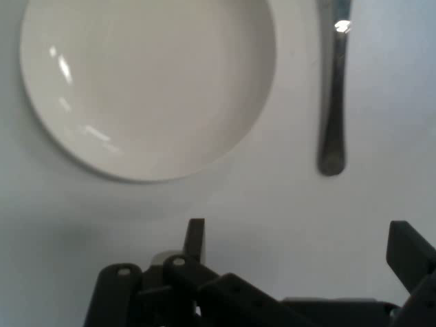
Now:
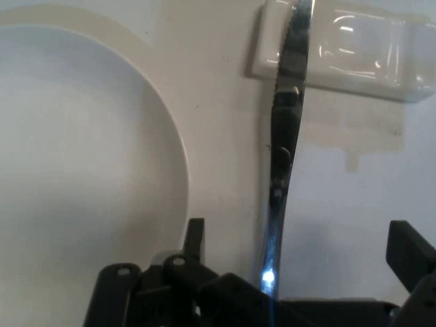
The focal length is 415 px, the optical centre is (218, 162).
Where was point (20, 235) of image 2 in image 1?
[137, 93]
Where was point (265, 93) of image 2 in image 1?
out of view
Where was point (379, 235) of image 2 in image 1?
[409, 63]
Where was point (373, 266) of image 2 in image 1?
[407, 88]
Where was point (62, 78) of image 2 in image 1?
out of view
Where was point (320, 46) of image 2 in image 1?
out of view
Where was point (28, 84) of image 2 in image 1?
out of view
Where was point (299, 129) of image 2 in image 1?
out of view
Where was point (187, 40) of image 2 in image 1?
out of view
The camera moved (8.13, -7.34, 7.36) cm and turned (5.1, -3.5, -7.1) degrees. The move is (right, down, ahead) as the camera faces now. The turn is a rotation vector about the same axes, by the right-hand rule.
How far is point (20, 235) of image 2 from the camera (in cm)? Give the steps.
In image 1: (137, 93)
Lens distortion: small
Corrected for the turn = (137, 93) rotated by (-5.1, 3.5, 7.1) degrees = (170, 123)
Shift in x = 170 - 20 = 150 px
Pixels from centre = 170 - 218 = -48 px
Depth = (focal length * move right - pixels from centre * move ahead) / shift = (415 * 8.13 - (-48) * 7.36) / 150 = (3373.95 - (-353.28)) / 150 = 3727.23 / 150 = 24.8 cm
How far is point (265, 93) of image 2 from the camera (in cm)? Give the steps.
In image 1: out of view, so can't triangulate
Estimated depth ~ 25.7 cm
